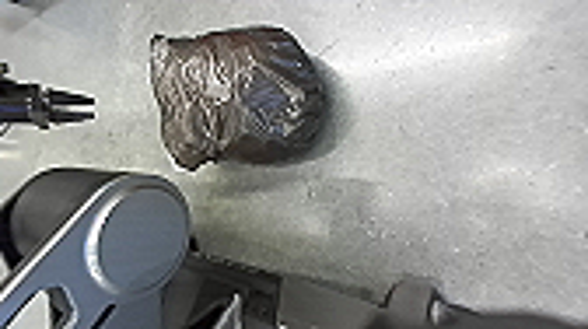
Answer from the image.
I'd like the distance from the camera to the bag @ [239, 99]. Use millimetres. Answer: 526 mm
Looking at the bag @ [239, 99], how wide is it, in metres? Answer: 0.312 m
